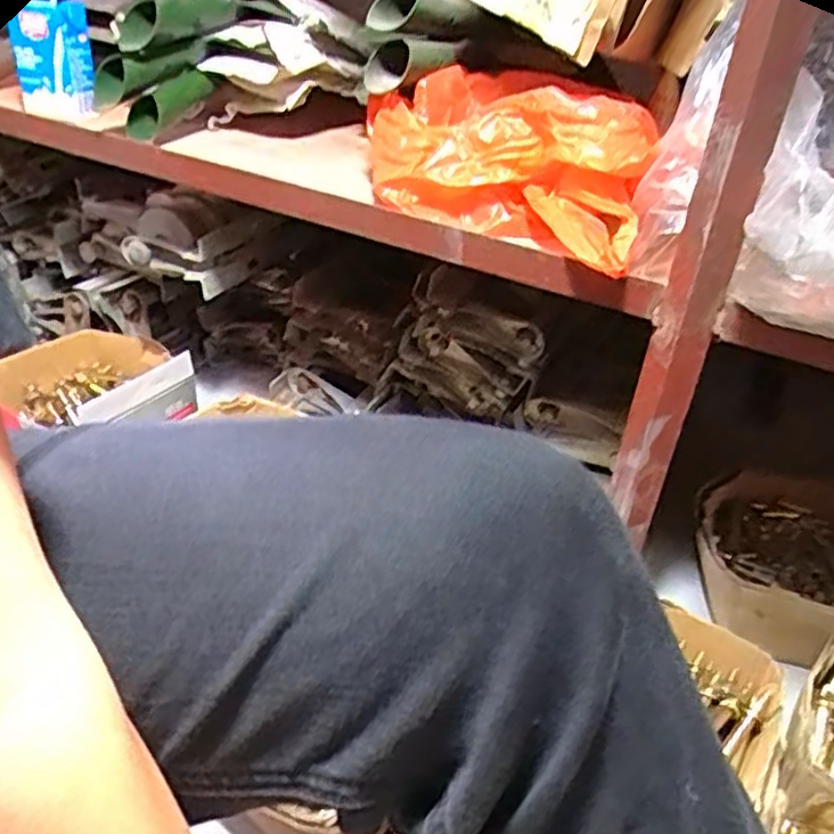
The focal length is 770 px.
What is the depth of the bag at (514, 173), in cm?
59.7
